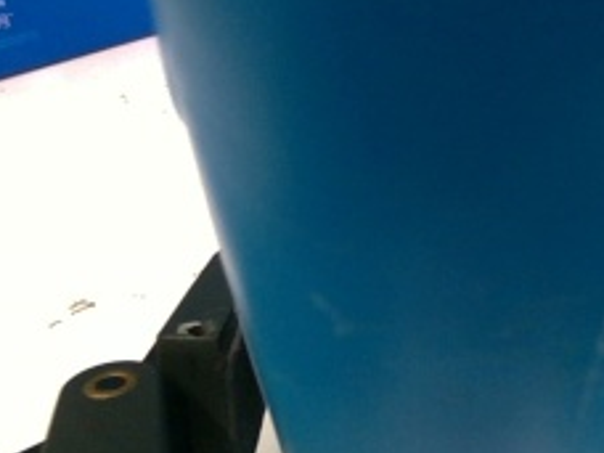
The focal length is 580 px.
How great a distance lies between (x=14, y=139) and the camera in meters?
0.293

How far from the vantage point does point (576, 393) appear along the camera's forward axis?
0.050 m

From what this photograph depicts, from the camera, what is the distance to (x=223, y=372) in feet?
0.257

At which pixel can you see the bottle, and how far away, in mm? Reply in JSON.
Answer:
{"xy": [491, 237], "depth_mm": 42}

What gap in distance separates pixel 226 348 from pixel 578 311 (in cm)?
4.9

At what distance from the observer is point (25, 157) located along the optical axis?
0.281 metres

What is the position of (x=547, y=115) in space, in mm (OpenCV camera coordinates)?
(16, -7, 36)

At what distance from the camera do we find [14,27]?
0.330m

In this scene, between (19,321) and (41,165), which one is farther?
(41,165)

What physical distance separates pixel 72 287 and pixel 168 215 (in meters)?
0.045

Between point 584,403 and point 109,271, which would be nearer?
point 584,403

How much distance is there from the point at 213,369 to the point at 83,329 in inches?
5.32

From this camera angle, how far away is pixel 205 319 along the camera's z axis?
84mm

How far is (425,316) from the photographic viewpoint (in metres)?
0.048

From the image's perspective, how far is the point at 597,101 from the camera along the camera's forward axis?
0.114ft

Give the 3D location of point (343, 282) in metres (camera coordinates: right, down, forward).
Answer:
(0.004, 0.005, 0.049)

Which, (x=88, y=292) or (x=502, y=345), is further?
(x=88, y=292)

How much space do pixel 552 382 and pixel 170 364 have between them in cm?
5.0
